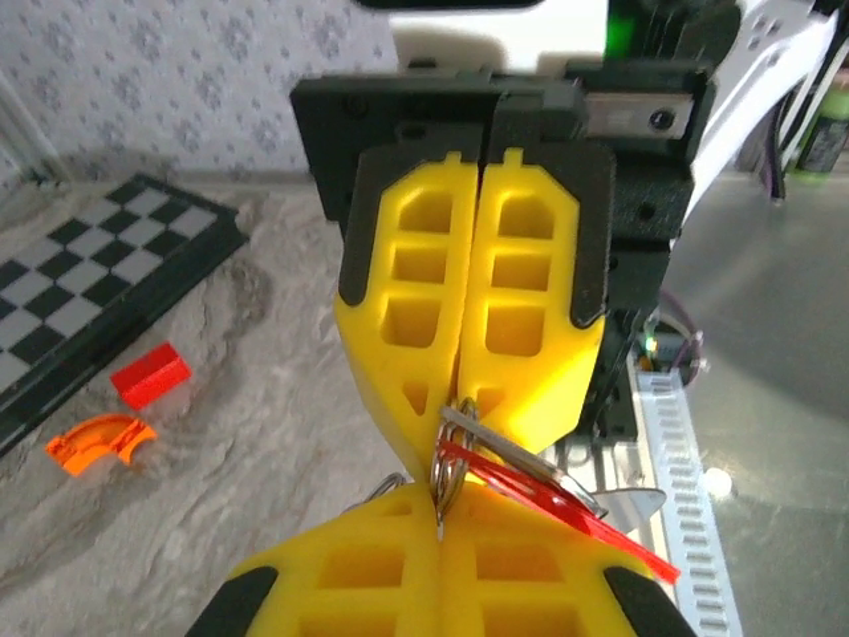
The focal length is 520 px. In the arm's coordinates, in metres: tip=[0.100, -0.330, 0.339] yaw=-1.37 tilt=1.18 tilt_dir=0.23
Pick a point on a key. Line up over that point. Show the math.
Key: at (531, 465)
Where the gripper would land: below the picture
Offset right in the picture: about 0.016 m
Offset up in the picture: about 0.002 m
Picture right, in the arm's axes = (cos(yaw), sin(yaw)) = (cos(-1.37), sin(-1.37)) = (0.199, -0.980)
Picture up, in the arm's axes = (-sin(yaw), cos(yaw)) = (0.980, 0.199)
Move = offset right * picture right + offset up * picture up = 0.016 * (0.199, -0.980) + 0.002 * (0.980, 0.199) = (0.005, -0.015) m
New position = tip + move = (0.100, -0.330) + (0.005, -0.015) = (0.105, -0.345) m
Length of the move = sqrt(0.005^2 + (-0.015)^2) = 0.016 m
Already lined up (within 0.02 m)? 0.016 < 0.02, so yes
